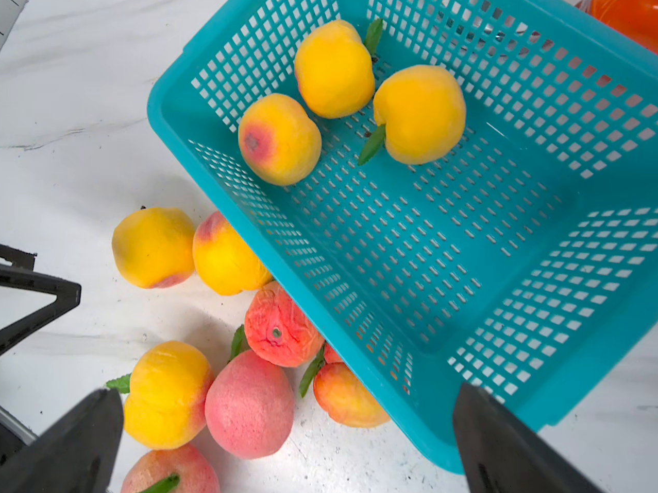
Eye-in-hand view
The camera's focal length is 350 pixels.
Input: How far should the jaws open to grab the round yellow toy peach @ 279,136?
Output: Approx. 6.8 centimeters
Input: I'd like the distance from the camera to the round yellow toy peach @ 279,136.
Output: Approx. 30.4 centimeters
